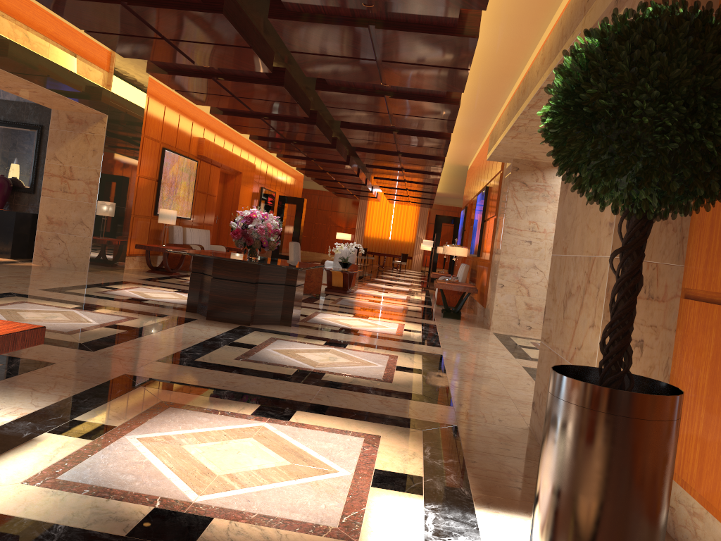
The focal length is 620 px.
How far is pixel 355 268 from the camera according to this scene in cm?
1495

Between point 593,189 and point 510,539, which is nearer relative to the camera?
point 593,189

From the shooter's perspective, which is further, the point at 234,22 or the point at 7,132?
the point at 7,132

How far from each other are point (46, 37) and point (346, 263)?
6.98 metres

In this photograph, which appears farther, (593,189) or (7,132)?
(7,132)

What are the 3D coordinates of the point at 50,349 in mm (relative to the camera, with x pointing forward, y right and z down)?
(4764, -2368, 790)

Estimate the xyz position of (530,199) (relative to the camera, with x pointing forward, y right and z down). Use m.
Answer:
(9.81, 2.67, -0.73)

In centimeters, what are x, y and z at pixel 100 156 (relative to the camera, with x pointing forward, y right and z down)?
(1082, -451, -155)

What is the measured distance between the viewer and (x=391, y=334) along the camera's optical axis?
7.91m

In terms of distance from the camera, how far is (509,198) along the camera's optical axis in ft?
32.3

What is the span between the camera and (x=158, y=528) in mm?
2234

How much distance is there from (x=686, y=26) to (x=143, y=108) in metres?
11.7

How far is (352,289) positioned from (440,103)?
21.4ft

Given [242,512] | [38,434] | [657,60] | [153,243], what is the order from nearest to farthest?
[657,60] < [242,512] < [38,434] < [153,243]

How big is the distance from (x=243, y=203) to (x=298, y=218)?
4471mm

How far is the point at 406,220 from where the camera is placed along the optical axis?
34440 mm

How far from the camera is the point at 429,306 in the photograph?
12.7 m

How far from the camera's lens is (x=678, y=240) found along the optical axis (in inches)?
116

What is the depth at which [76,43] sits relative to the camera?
9.75 meters

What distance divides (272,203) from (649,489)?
21912mm

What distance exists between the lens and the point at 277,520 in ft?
7.91

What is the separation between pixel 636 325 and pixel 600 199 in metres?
1.19

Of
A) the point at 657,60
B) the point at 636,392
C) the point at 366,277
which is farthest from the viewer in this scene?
the point at 366,277
